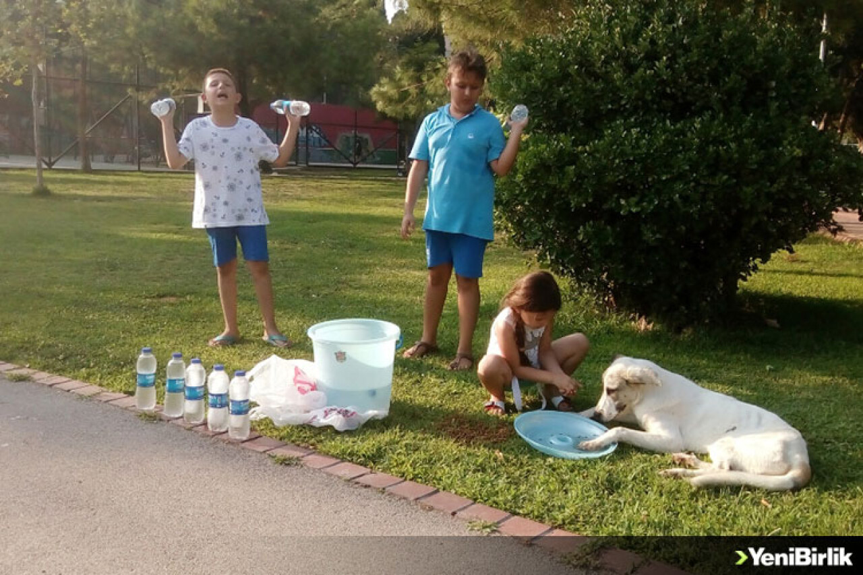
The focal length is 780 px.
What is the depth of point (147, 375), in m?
4.13
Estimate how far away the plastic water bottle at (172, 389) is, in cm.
408.2
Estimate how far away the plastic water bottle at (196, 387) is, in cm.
398.6
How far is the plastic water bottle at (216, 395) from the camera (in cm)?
385.9
